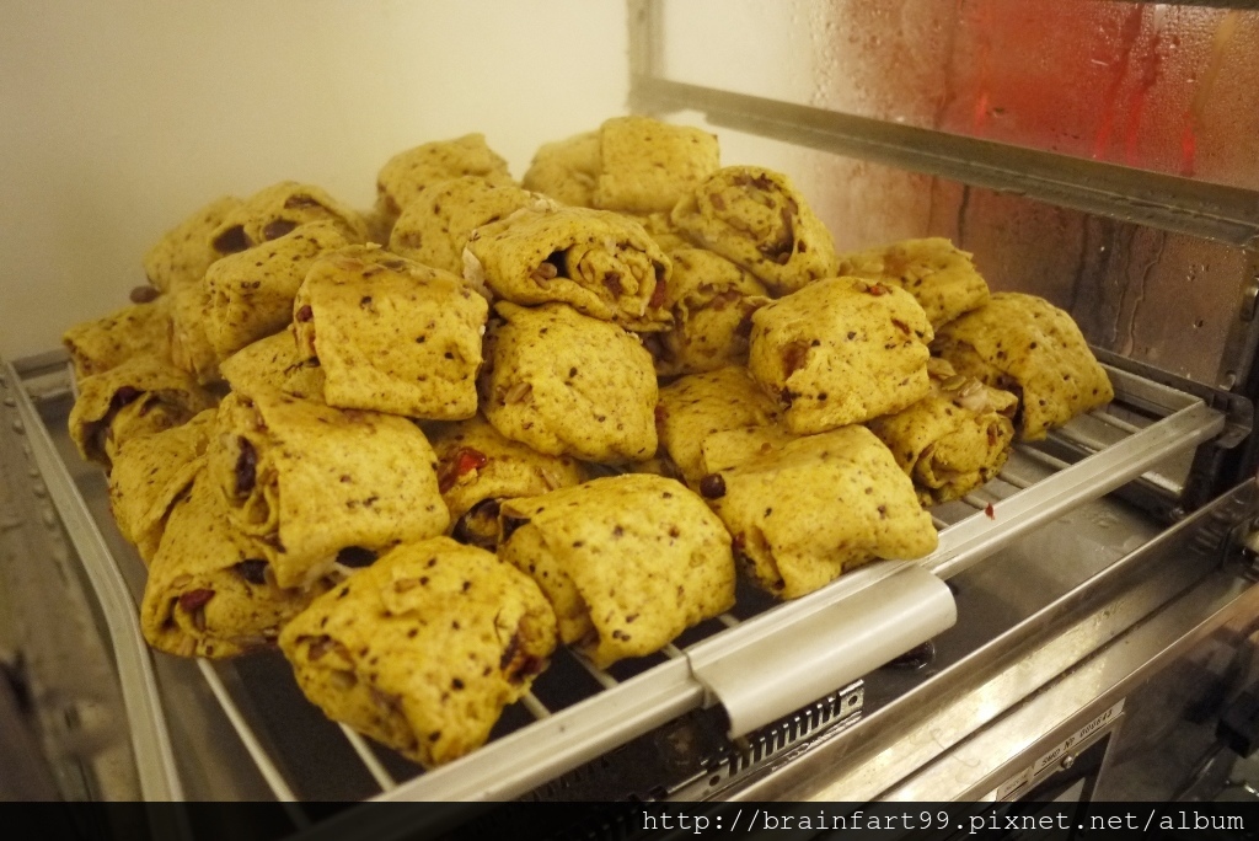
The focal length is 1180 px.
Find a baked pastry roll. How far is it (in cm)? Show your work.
Pixel: (423, 648)
Opposite edges: (295, 674), (555, 621)
Size in pixels = √((555 − 295)² + (674 − 621)²) = 265 px
Physical size ≈ 8.5 cm
Depth = focal length × physical size ÷ size in pixels = 1180 × 8.5 ÷ 265 = 37.8 cm
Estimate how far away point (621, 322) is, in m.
0.497
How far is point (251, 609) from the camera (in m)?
0.422
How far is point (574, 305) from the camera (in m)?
0.482
